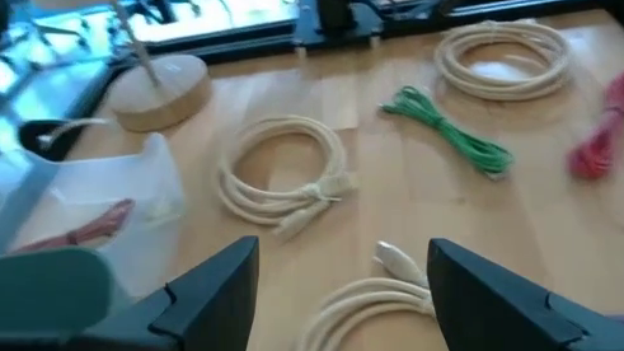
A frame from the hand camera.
Q1. The spot at (89, 151) farther than the spot at (496, 349) by in inches?
A1. approx. 18.1 inches

Q2. How far is the spot at (136, 183) from me, looking through this camera in inches?
A2. approx. 18.4 inches

Q3. what is distance of the spot at (70, 122) to the camera
(Unit: inches)
A3. approx. 21.3 inches

Q4. Compare the depth of the spot at (76, 59) and the spot at (417, 206); which is closer to the camera?
A4. the spot at (417, 206)

